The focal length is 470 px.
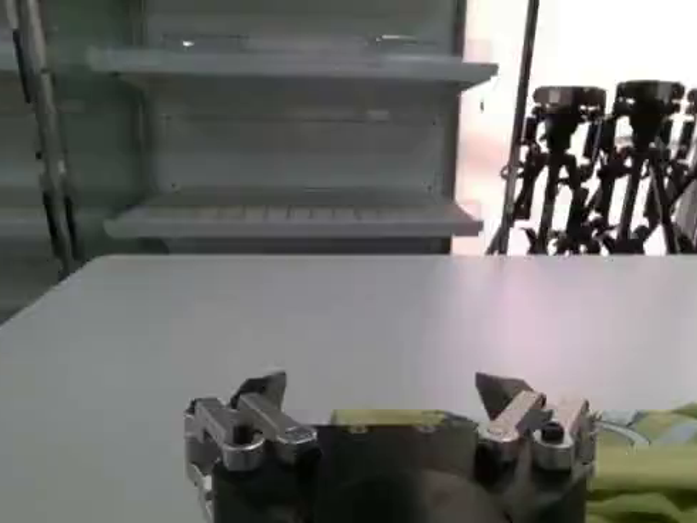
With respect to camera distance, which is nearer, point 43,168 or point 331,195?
point 43,168

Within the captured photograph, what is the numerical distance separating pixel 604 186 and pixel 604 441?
1134mm

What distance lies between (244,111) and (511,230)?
2.894ft

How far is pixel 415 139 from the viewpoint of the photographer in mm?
1413

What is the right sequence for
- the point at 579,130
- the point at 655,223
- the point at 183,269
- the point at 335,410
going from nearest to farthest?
the point at 335,410 < the point at 183,269 < the point at 579,130 < the point at 655,223

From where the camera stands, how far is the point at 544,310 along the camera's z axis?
52.1 centimetres

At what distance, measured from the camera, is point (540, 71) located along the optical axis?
1564 millimetres

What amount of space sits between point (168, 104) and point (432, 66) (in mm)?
759

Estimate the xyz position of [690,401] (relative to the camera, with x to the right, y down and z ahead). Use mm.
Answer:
(274, 112, 366)

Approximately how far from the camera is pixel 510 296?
1.834 feet

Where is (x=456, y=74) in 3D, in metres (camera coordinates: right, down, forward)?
(0.238, -0.412, 1.035)

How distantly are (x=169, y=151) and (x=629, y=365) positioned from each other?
1.30 meters

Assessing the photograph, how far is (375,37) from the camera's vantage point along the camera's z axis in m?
1.36

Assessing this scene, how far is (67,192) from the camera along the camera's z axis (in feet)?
3.12

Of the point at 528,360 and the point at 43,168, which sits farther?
the point at 43,168

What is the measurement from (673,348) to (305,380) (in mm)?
354

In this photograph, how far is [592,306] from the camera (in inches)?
21.12

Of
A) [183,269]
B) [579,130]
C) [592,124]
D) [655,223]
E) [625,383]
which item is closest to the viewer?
[625,383]

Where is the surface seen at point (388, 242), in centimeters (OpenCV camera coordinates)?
(12.2, -5.8, 143.8)

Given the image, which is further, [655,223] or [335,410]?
[655,223]

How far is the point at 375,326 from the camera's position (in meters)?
0.48

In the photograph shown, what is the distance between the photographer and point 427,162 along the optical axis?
143.6cm

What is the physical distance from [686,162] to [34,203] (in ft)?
6.17
